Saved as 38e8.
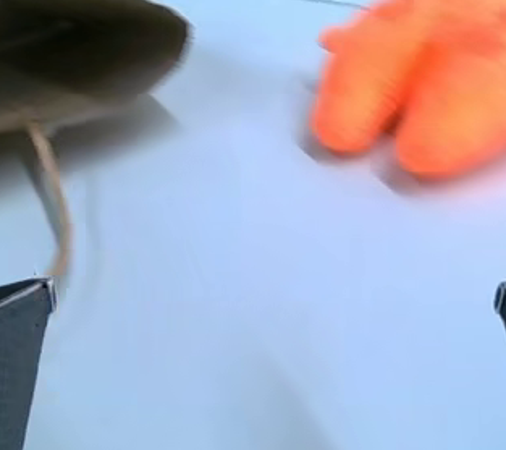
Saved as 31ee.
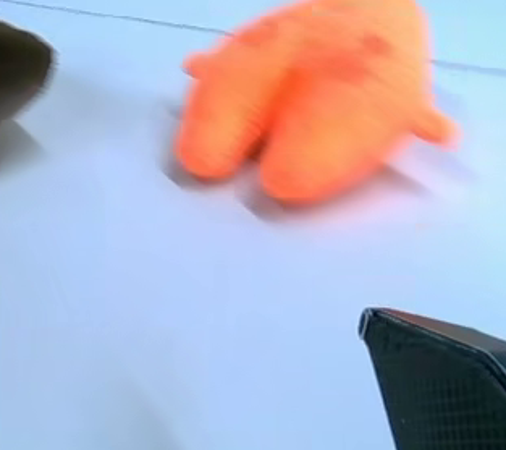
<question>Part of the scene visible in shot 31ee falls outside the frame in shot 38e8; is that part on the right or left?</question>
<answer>right</answer>
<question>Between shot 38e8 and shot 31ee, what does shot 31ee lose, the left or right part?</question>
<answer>left</answer>
